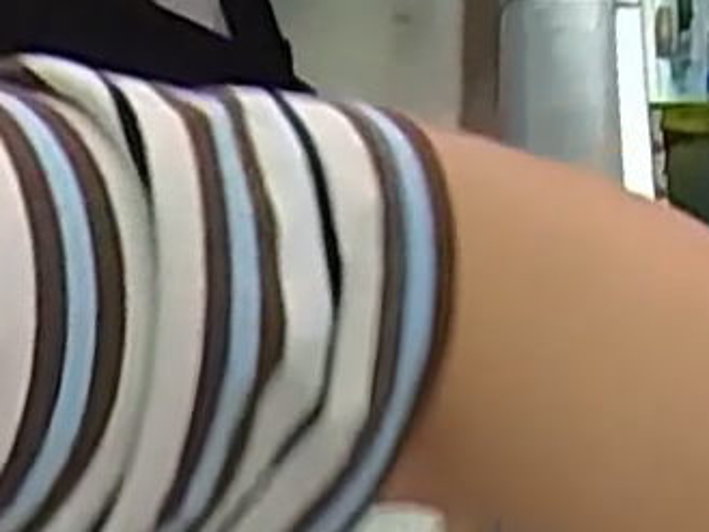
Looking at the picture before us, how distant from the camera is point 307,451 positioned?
10.48 inches

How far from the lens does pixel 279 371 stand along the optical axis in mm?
251

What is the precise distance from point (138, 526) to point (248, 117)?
7.6cm

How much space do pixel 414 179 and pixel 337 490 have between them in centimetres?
6.0

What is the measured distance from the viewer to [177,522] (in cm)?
26.2

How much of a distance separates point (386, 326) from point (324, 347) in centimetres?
1.5

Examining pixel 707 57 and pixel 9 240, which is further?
pixel 707 57

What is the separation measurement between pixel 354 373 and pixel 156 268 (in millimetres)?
40

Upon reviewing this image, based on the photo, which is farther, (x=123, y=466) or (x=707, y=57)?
(x=707, y=57)

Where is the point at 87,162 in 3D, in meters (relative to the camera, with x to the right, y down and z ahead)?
(-0.046, -0.018, 0.252)

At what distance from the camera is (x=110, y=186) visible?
0.822 feet

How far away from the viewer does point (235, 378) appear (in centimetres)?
25.0

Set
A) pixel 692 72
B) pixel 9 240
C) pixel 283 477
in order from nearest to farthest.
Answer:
pixel 9 240
pixel 283 477
pixel 692 72

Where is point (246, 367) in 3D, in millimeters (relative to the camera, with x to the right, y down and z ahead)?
(-18, 17, 252)

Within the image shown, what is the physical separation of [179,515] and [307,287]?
0.046 metres

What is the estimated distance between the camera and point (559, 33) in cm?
48.6

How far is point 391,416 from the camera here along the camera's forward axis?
0.269 meters

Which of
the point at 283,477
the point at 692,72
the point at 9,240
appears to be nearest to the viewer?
the point at 9,240

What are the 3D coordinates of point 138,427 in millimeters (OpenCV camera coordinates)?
(-37, 27, 253)

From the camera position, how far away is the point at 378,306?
266mm

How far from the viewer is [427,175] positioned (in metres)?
0.267
